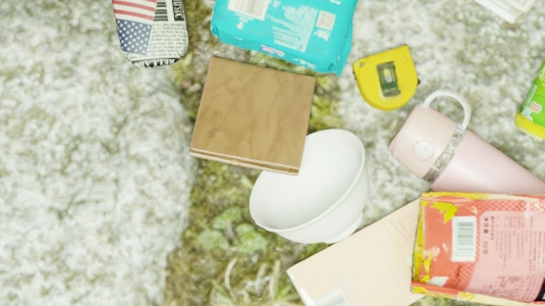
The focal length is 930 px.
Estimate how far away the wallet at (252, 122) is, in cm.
85.1
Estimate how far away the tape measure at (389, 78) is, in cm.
88.7
